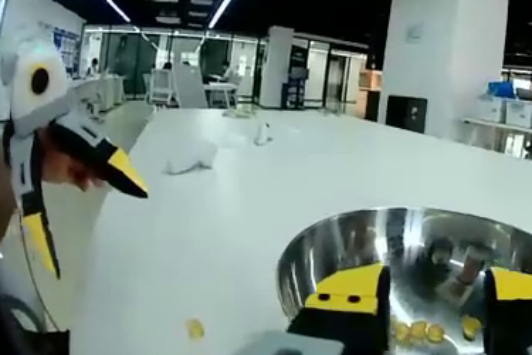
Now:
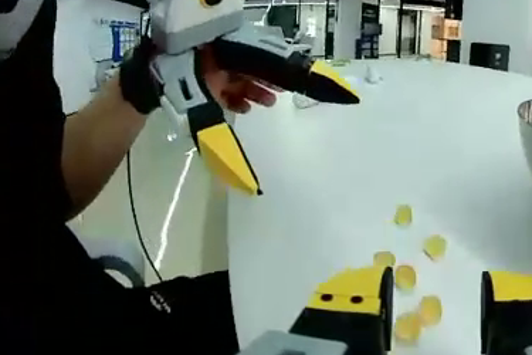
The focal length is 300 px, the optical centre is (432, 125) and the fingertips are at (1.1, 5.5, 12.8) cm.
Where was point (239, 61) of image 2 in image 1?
[66, 145]
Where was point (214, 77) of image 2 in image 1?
[54, 157]
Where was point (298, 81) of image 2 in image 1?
[104, 171]
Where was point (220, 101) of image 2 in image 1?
[60, 181]
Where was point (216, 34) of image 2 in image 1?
[49, 119]
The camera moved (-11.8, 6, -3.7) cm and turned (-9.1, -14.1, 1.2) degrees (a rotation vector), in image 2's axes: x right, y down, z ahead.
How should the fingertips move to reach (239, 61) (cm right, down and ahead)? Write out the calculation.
Same point in image 1: (66, 145)
Lens distortion: too large to triangulate
Estimated depth ≈ 20.7 cm
Right of the camera ≈ -16.1 cm
Down from the camera ≈ -5.3 cm
From the fingertips = (right, down, depth) − fingertips = (-16.1, -5.3, 20.7) − (1.1, 5.5, 12.8) = (-17.2, -10.8, 7.9) cm
Is that point where the fingertips would close? no
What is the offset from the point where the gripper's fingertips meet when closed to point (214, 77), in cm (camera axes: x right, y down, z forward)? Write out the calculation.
Same point in image 1: (54, 157)
Lens distortion: too large to triangulate
Estimated depth ≈ 21.3 cm
Right of the camera ≈ -19.5 cm
Down from the camera ≈ -4.3 cm
From the fingertips = (right, down, depth) − fingertips = (-19.5, -4.3, 21.3) − (1.1, 5.5, 12.8) = (-20.6, -9.8, 8.5) cm
Is that point where the fingertips would close? no
